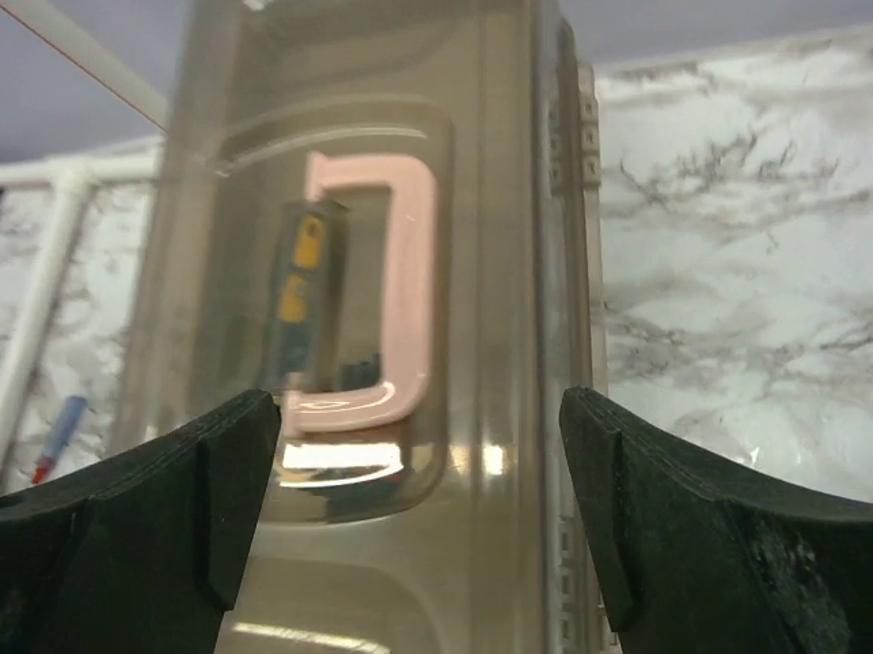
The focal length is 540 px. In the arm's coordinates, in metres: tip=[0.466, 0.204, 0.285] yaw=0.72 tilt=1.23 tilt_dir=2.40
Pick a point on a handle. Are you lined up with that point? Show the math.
Handle: pixel (386, 402)
Spot straight below the gripper: (458, 424)
Gap right in the picture ≈ -0.026 m
Gap up in the picture ≈ 0.010 m
Picture right, in the arm's axes = (cos(yaw), sin(yaw)) = (cos(0.72), sin(0.72)) = (0.752, 0.659)
Picture up, in the arm's axes = (-sin(yaw), cos(yaw)) = (-0.659, 0.752)
Move = gap right * picture right + gap up * picture up = -0.026 * (0.752, 0.659) + 0.010 * (-0.659, 0.752) = (-0.026, -0.010) m
Goal = tip + move = (0.466, 0.204) + (-0.026, -0.010) = (0.440, 0.194) m
Length of the move = sqrt((-0.026)^2 + (-0.010)^2) = 0.028 m
Lined up (within 0.02 m)? 0.028 >= 0.02, so no
